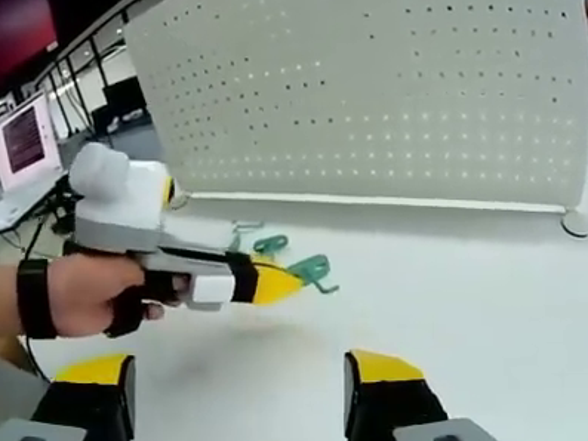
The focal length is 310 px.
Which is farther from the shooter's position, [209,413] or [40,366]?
[40,366]

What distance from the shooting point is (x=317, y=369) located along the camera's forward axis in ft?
0.793

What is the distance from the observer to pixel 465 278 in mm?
287

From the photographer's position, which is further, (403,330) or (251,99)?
(251,99)

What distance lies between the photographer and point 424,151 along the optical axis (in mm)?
375

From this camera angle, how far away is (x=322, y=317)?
29.2cm

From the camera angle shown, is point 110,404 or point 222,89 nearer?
point 110,404

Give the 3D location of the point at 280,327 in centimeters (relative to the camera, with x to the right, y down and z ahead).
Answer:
(-1.0, 10.3, 28.9)

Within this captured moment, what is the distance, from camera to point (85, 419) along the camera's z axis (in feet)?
0.183

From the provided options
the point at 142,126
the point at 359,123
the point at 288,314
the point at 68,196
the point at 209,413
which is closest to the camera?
the point at 209,413

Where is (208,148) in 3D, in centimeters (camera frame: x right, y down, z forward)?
(-14.8, -12.6, 52.2)

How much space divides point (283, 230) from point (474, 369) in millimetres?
308

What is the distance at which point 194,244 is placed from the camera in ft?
0.873

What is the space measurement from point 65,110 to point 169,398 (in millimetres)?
6135

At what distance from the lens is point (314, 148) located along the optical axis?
0.441 meters

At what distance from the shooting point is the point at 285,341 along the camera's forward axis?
0.274 m

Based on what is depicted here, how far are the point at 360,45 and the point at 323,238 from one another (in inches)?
9.75

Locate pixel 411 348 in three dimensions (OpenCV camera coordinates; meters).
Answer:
(0.103, 0.107, 0.239)

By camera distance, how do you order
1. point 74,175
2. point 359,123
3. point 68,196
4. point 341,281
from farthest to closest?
1. point 68,196
2. point 359,123
3. point 341,281
4. point 74,175

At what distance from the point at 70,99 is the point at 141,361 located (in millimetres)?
5982

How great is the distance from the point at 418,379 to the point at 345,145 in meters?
0.369

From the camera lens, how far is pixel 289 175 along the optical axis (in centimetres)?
48.5

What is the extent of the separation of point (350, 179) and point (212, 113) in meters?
0.243
